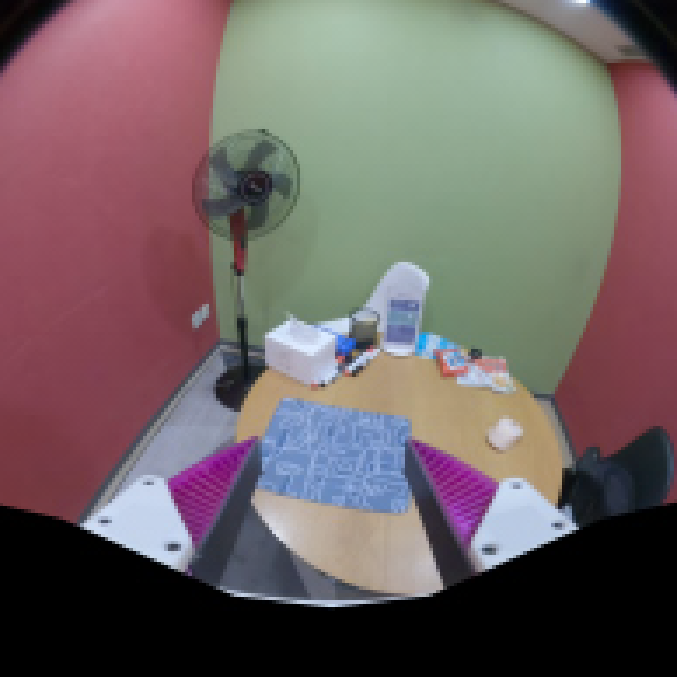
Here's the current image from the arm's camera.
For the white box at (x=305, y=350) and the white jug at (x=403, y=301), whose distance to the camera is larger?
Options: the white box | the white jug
the white jug

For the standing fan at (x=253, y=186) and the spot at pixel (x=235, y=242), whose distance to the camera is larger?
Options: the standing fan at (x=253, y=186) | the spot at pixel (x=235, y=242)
the spot at pixel (x=235, y=242)

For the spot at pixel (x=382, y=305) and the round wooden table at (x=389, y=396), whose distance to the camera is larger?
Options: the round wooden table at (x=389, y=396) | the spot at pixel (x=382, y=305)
the spot at pixel (x=382, y=305)

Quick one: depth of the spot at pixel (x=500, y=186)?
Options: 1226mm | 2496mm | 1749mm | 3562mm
1226mm

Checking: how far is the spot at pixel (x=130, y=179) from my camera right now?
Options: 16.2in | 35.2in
35.2in

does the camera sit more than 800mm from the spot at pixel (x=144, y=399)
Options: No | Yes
Yes

